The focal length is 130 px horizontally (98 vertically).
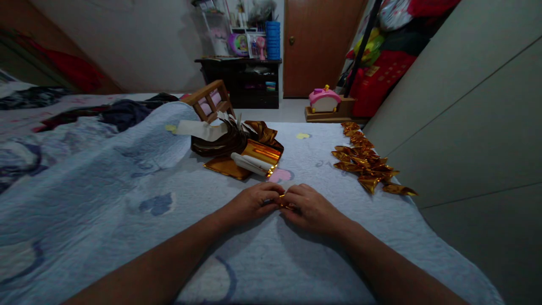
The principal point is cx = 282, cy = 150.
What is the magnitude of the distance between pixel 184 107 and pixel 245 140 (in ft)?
1.287

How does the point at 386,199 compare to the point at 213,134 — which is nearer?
the point at 386,199

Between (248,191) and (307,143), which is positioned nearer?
(248,191)

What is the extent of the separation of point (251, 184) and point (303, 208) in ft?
0.543

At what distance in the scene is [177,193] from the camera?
319 mm

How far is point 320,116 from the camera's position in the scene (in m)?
1.128

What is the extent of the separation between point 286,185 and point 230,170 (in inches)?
6.50

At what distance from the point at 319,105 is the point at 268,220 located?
1.066 m

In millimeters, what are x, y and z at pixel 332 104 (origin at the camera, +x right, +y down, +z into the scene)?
(402, -484, 1049)

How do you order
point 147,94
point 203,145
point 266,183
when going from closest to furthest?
point 266,183, point 203,145, point 147,94

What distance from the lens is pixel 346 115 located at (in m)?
1.124

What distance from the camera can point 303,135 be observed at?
20.20 inches

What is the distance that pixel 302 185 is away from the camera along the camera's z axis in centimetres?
28.7

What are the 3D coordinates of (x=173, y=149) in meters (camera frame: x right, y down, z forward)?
(-0.398, -0.003, 0.482)

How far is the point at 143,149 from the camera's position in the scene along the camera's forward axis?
0.395 metres

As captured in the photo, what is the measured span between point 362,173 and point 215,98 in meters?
1.064

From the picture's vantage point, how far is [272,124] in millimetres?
626

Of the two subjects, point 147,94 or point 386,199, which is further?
point 147,94

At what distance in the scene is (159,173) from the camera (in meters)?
0.394

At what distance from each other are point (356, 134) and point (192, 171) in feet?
1.890

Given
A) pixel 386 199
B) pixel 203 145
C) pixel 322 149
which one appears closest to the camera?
pixel 386 199

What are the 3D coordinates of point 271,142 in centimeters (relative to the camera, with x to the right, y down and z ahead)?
(-3.4, -3.6, 43.7)

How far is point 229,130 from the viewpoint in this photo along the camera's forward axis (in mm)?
390
